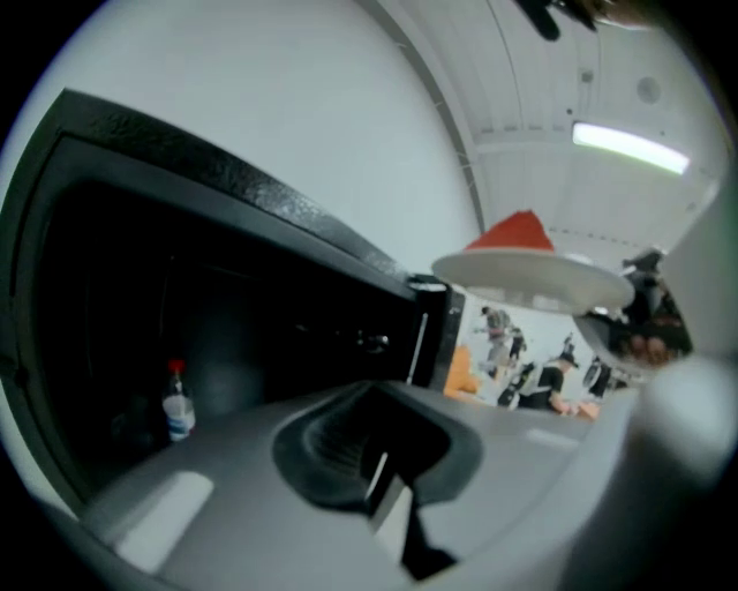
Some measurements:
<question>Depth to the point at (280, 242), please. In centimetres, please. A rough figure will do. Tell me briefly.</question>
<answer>Approximately 8cm.</answer>
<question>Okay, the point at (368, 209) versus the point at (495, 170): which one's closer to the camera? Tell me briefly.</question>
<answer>That would be the point at (368, 209).</answer>
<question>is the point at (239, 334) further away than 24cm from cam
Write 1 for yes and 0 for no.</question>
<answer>1</answer>
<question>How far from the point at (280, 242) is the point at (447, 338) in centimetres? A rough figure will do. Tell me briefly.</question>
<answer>approx 24cm</answer>
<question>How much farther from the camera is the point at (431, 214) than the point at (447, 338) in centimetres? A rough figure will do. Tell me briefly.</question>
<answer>Around 78cm, I think.</answer>
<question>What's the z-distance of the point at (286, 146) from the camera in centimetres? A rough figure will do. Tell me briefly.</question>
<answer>Estimated at 35cm.</answer>
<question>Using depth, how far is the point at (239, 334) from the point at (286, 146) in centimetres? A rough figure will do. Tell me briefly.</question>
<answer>The distance is about 48cm.</answer>
